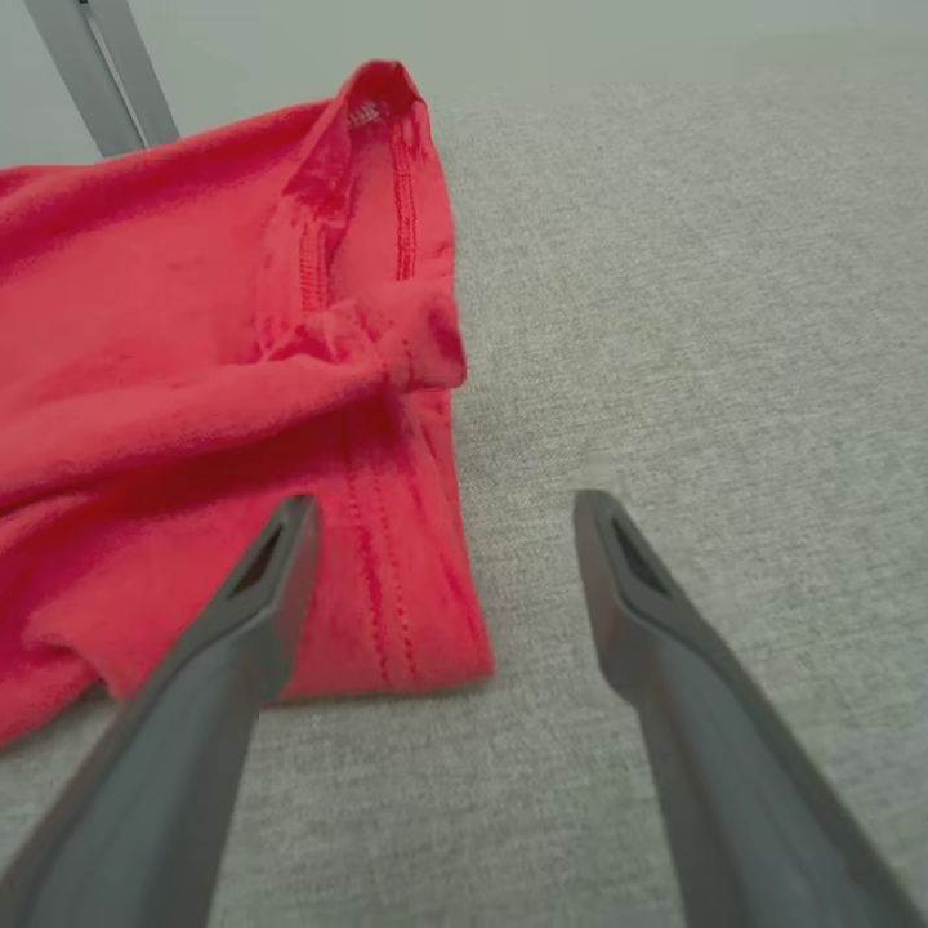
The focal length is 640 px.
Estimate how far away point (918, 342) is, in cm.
15.2
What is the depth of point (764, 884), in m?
0.06
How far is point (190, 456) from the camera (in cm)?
11.3
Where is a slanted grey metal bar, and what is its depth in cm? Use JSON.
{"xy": [102, 65], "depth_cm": 52.0}
